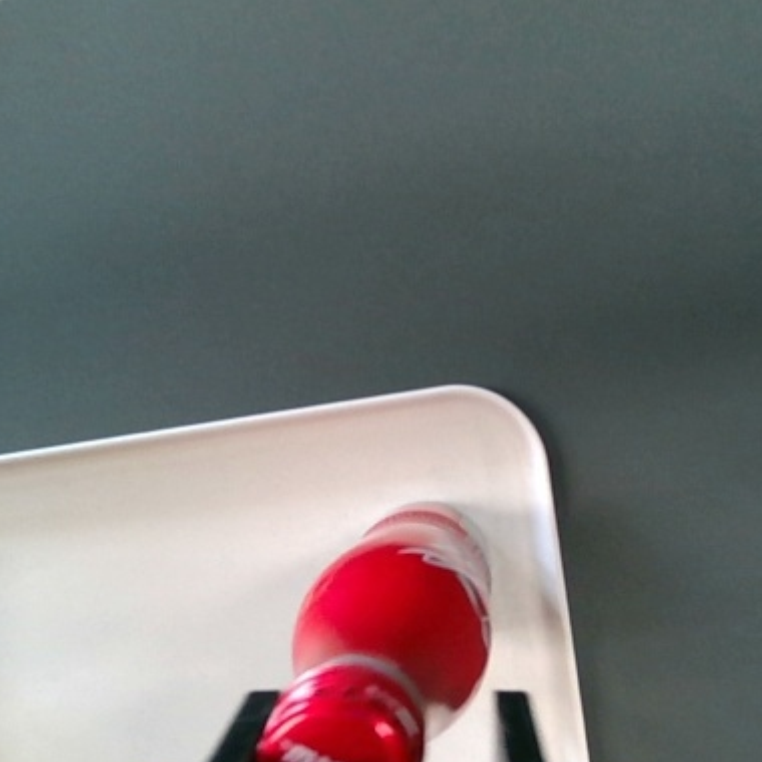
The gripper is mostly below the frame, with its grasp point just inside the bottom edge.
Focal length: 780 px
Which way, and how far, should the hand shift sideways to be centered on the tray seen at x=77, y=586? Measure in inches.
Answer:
Left: 5.3 inches
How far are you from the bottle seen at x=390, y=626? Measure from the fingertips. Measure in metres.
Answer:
0.022 metres
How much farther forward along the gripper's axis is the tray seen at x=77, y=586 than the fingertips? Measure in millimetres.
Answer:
162 millimetres
